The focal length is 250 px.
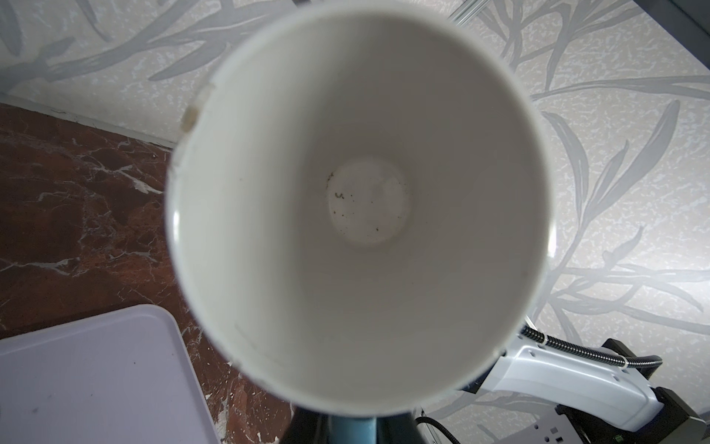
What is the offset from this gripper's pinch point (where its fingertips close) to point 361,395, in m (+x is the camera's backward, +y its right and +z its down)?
(0.037, 0.002, -0.014)

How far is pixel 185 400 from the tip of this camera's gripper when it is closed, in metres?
0.319

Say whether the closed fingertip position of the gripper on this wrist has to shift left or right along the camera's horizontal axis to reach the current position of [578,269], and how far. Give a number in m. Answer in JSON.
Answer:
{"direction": "right", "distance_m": 0.541}

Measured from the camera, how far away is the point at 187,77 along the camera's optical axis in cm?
45.1

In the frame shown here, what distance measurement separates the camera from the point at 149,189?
409mm

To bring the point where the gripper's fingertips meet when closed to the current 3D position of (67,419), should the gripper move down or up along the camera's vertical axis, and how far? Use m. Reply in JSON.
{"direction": "down", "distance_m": 0.114}

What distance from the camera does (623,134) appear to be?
0.570 m

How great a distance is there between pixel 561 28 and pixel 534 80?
12.2 centimetres

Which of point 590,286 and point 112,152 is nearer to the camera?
point 112,152

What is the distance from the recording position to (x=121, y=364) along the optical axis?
0.878 feet

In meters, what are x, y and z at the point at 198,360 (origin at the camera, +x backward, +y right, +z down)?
(-0.332, -0.207, 0.174)

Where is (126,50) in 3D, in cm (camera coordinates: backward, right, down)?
(-37.2, -34.1, -23.9)

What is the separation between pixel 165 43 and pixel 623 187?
952 millimetres

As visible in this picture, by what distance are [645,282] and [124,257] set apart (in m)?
0.983

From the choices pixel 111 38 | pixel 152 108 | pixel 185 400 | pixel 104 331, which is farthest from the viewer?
pixel 152 108

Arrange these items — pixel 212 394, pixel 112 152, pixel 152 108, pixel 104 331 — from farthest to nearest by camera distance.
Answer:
pixel 152 108, pixel 112 152, pixel 212 394, pixel 104 331

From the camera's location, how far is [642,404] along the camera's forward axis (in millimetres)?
249

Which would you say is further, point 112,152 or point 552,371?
point 112,152

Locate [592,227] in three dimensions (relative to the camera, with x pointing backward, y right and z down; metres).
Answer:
(-0.590, 0.566, 0.014)

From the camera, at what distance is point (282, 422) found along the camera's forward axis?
37.6cm

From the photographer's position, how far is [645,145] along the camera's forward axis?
55.6 cm

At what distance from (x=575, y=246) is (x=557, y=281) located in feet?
0.292

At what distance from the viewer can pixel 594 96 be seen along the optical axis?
59.1cm

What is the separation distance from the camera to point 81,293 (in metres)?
0.275

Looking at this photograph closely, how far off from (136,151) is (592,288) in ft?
3.242

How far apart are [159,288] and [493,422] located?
82.0cm

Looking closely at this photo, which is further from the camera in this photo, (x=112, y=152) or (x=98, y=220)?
(x=112, y=152)
